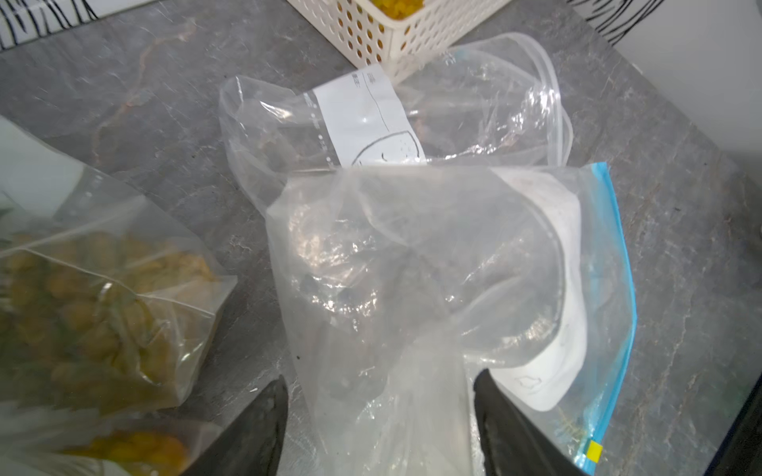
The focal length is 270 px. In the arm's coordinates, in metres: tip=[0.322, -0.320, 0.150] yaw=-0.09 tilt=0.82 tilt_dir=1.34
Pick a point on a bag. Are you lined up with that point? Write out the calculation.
Bag: pixel (115, 286)
Where the gripper would land if lowered vertically: (353, 361)
Offset right in the image ≈ -0.126 m
Offset up in the image ≈ 0.040 m
Image right, in the arm's axes = (cos(yaw), sin(yaw)) = (cos(-0.09), sin(-0.09)) = (0.996, -0.090)
Image up, in the arm's axes = (-sin(yaw), cos(yaw)) = (0.090, 0.996)
Move = offset right * image right + offset up * image up = -0.126 * (0.996, -0.090) + 0.040 * (0.090, 0.996) = (-0.122, 0.051) m
Goal = tip + move = (0.322, -0.320) + (-0.122, 0.051) = (0.200, -0.269) m
Distance to move = sqrt((-0.122)^2 + 0.051^2) = 0.132 m
Lined up (within 0.02 m)? 0.132 >= 0.02, so no
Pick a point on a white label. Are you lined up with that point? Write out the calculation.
White label: pixel (369, 127)
Where the gripper would land if lowered vertically: (353, 361)
Offset right in the image ≈ 0.005 m
Offset up in the image ≈ 0.182 m
Image right, in the arm's axes = (cos(yaw), sin(yaw)) = (cos(-0.09), sin(-0.09)) = (0.996, -0.090)
Image up, in the arm's axes = (-sin(yaw), cos(yaw)) = (0.090, 0.996)
Move = offset right * image right + offset up * image up = 0.005 * (0.996, -0.090) + 0.182 * (0.090, 0.996) = (0.021, 0.181) m
Goal = tip + move = (0.322, -0.320) + (0.021, 0.181) = (0.343, -0.139) m
Distance to move = sqrt(0.021^2 + 0.181^2) = 0.182 m
Lined up (within 0.02 m)? 0.182 >= 0.02, so no
